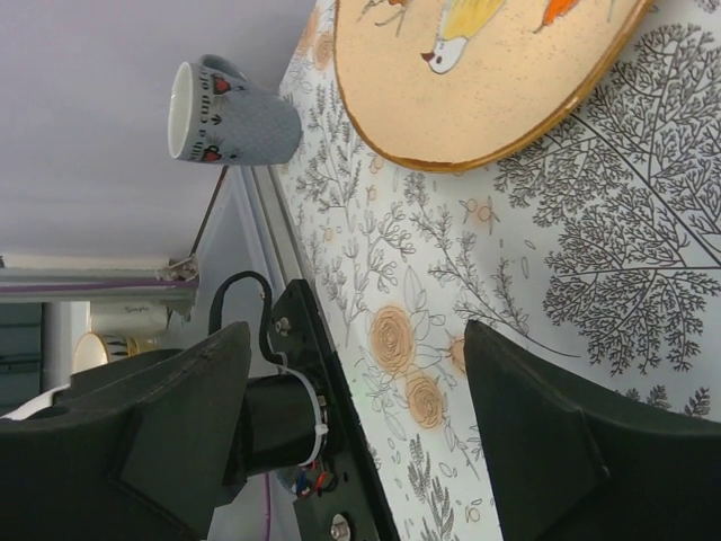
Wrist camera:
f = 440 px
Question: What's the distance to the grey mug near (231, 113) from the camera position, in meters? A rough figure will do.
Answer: 0.31 m.

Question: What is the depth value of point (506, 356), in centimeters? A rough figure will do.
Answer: Close to 11 cm.

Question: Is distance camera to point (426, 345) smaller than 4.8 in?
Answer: no

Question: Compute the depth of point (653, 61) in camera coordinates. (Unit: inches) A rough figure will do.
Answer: It's 6 in away.

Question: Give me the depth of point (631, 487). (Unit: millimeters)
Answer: I'd estimate 58 mm.

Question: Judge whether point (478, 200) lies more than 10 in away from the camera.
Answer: no

